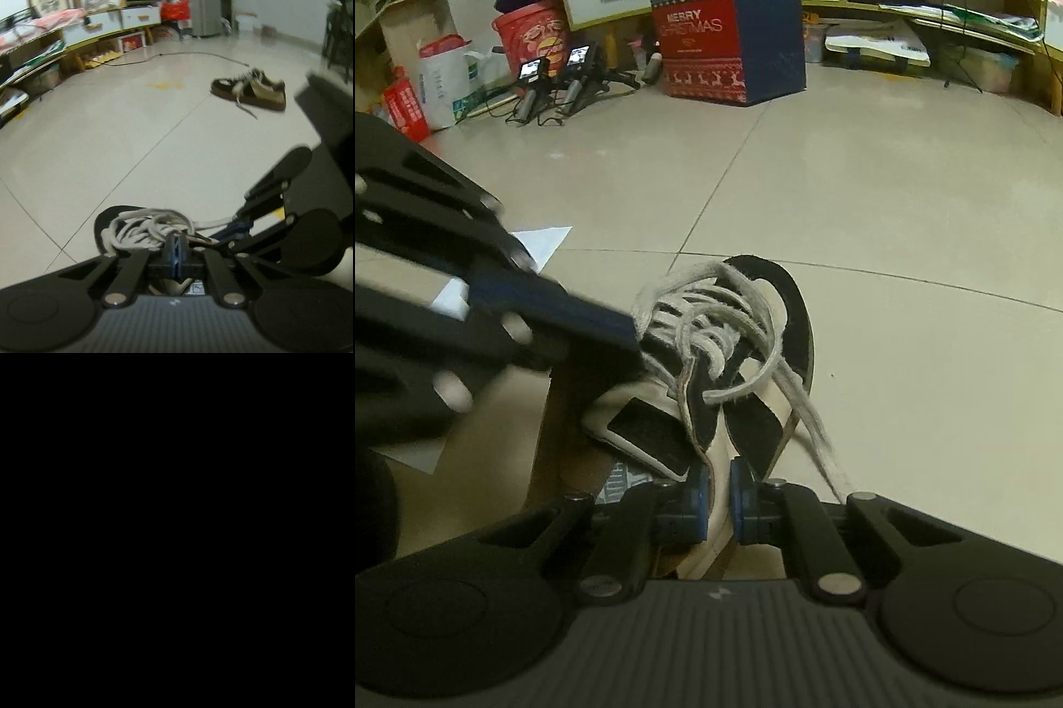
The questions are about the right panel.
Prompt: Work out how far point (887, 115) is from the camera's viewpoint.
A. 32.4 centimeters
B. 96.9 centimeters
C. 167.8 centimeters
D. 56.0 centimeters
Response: D

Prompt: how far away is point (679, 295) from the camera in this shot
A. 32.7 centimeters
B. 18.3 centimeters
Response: B

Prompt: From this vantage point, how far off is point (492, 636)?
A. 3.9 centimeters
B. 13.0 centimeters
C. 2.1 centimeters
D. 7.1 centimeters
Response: A

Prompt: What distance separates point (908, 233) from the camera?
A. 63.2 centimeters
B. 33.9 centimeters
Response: B

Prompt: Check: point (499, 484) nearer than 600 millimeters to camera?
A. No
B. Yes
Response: B

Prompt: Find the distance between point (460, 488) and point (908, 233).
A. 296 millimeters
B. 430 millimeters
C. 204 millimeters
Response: B

